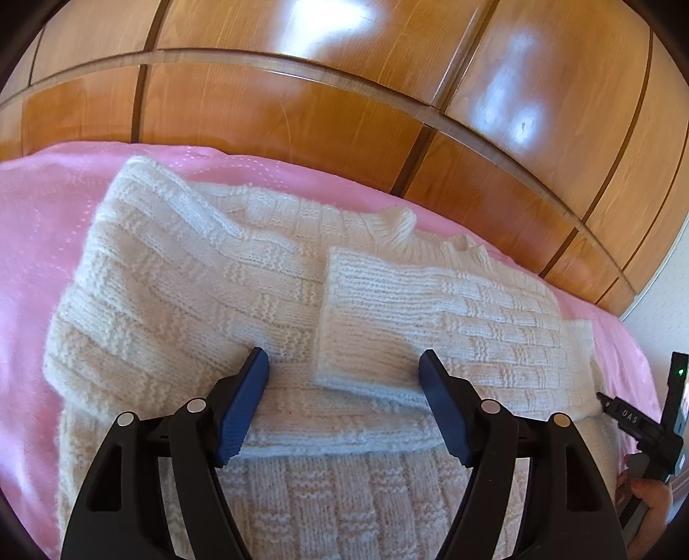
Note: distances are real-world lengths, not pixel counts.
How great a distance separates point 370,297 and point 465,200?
1.024 ft

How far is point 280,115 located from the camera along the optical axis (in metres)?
0.257

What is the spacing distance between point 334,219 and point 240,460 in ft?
0.558

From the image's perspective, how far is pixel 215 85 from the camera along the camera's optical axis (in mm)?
213

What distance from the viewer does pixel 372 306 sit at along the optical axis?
0.131 meters

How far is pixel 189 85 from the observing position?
0.667 ft

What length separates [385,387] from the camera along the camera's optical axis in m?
0.108

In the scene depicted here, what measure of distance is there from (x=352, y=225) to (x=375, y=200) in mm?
125

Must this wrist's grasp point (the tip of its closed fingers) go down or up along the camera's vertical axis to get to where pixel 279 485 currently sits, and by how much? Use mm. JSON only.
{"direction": "down", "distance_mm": 42}

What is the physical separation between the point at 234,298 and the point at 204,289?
0.015 m

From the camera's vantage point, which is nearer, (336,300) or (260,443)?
(260,443)

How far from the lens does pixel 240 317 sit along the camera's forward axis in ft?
0.376

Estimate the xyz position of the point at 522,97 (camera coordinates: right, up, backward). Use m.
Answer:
(0.244, 0.261, -0.225)

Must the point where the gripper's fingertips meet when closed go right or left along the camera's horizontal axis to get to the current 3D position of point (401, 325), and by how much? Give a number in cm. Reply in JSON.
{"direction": "right", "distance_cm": 2.9}

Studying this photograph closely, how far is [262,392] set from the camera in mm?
98

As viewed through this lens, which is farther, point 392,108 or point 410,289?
point 392,108

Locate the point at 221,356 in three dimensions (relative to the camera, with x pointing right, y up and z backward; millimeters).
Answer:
(-51, -28, -100)

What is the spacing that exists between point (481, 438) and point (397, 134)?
1.066ft

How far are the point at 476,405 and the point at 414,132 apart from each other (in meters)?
0.316

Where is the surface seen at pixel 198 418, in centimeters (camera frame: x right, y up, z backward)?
(-4.3, -3.9, -6.4)

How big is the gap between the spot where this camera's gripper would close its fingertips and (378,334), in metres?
0.023

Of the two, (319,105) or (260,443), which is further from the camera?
(319,105)

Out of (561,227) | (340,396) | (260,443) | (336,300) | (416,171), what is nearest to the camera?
(260,443)

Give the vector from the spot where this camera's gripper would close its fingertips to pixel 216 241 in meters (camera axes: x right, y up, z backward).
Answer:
(-0.069, 0.061, -0.001)

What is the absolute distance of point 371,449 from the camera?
0.098 meters

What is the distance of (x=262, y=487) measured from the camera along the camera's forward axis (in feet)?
0.256

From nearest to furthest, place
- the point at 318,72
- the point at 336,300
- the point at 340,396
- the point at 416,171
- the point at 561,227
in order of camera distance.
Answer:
the point at 340,396, the point at 336,300, the point at 318,72, the point at 416,171, the point at 561,227
